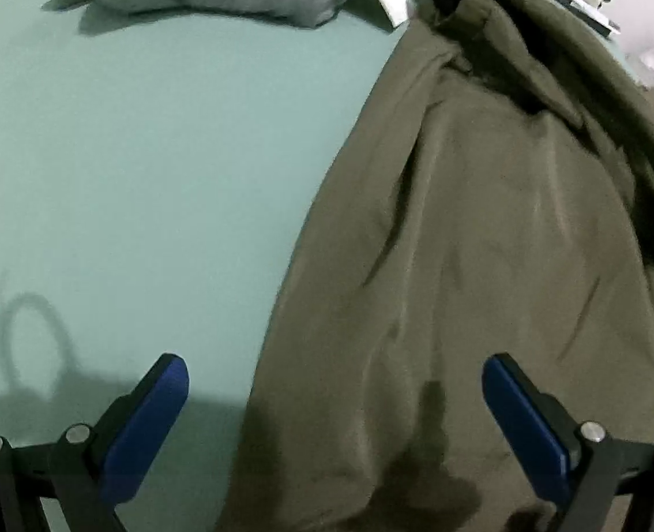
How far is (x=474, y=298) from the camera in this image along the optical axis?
0.487ft

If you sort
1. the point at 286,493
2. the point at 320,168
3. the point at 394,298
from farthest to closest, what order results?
the point at 320,168 > the point at 394,298 > the point at 286,493

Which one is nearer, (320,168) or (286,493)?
(286,493)

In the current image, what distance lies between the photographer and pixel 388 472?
11.4 cm

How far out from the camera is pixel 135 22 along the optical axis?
0.19 meters

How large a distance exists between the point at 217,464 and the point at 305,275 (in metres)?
0.08

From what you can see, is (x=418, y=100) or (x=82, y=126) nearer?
(x=82, y=126)

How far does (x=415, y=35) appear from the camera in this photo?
0.24 m

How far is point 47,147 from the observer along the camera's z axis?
137mm

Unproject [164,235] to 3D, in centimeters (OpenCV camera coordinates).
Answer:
(-7.0, -1.3, 14.1)

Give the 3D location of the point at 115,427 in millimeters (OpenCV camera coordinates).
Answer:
(-51, 39, 67)

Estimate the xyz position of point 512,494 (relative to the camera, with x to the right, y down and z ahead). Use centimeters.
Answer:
(8.2, 10.3, 11.8)

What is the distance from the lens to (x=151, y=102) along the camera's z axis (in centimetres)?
16.5

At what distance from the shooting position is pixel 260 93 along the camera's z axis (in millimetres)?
186

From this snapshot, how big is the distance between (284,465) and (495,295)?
0.12m

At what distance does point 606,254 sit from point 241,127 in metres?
0.25

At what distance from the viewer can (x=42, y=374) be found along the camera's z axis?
10.4cm

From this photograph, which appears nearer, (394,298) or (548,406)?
(548,406)

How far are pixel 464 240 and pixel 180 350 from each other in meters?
0.14

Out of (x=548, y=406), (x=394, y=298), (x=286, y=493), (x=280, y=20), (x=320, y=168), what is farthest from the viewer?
(x=280, y=20)

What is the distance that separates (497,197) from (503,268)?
44 millimetres

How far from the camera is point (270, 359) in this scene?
128 mm

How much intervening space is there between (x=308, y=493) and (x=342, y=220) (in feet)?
0.36
